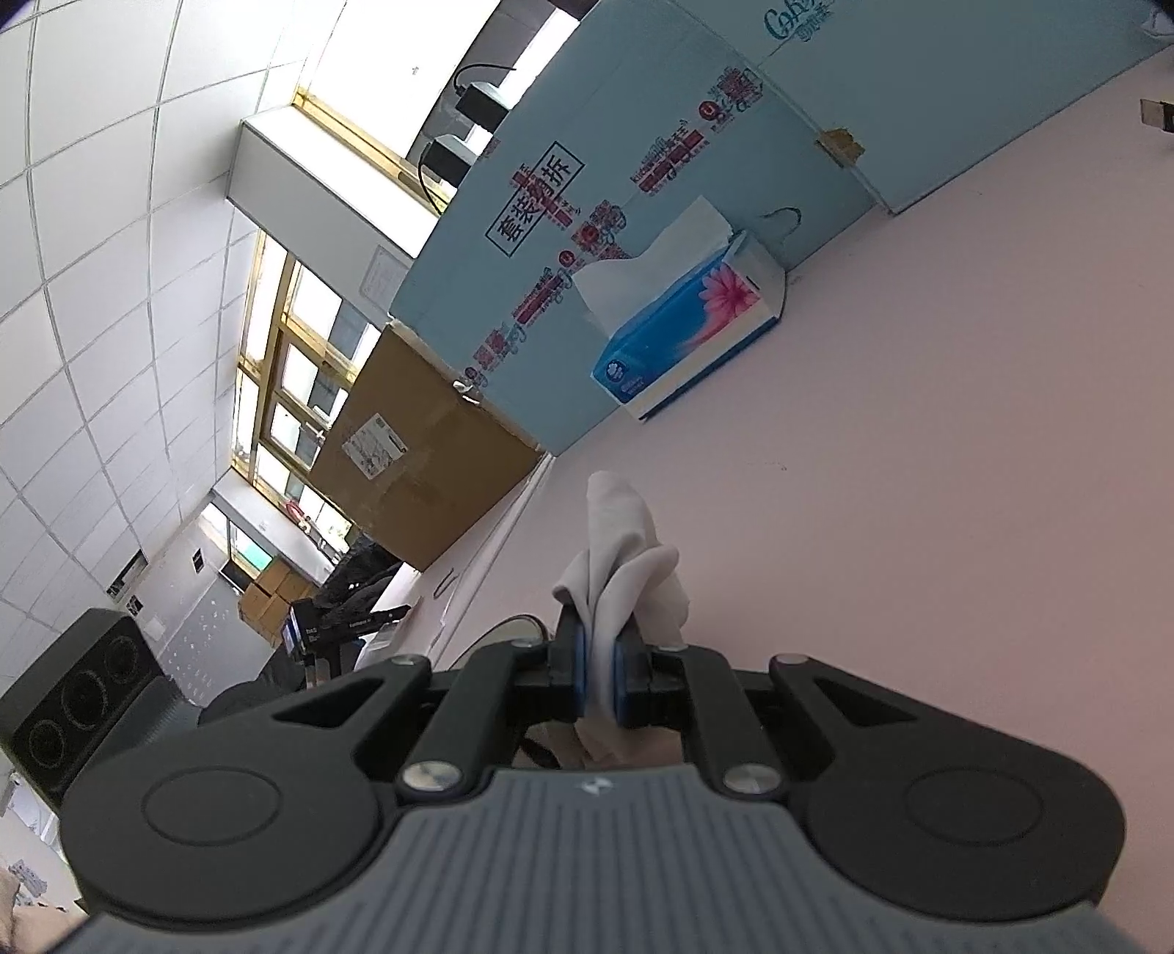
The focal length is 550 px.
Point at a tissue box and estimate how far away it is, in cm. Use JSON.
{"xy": [719, 306], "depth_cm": 36.6}
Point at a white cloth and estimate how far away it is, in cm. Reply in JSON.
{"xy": [625, 574], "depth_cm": 13.4}
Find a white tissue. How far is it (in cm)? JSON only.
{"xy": [617, 286], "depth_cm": 45.4}
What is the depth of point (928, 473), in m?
0.152
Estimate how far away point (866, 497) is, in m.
0.172
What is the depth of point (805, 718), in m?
0.068
